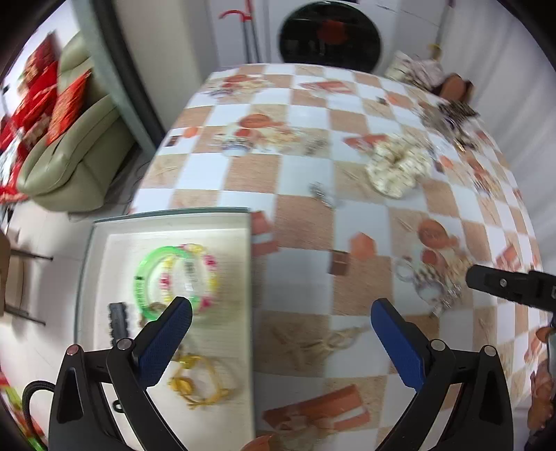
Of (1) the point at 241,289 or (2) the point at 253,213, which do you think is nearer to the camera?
(1) the point at 241,289

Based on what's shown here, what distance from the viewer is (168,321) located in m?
0.082

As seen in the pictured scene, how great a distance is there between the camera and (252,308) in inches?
7.60

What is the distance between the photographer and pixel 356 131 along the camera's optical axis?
0.948 feet

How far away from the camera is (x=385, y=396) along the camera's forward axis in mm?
152

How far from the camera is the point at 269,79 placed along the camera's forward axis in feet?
1.156

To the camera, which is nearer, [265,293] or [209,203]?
[265,293]

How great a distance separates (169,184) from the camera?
25.3cm

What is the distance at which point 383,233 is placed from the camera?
22.1 centimetres

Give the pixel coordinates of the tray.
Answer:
(243, 222)

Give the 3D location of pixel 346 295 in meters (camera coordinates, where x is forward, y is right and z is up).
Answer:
(0.196, 0.064, -0.057)

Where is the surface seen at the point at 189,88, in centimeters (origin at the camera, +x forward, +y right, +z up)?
(67.9, -38.2, 62.6)

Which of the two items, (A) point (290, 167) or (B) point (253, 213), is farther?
(A) point (290, 167)

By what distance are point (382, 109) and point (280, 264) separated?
346 millimetres

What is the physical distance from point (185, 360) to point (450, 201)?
38.5cm

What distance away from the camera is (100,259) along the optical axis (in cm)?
20.3

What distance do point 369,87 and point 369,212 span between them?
326 millimetres

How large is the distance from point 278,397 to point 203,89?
523mm
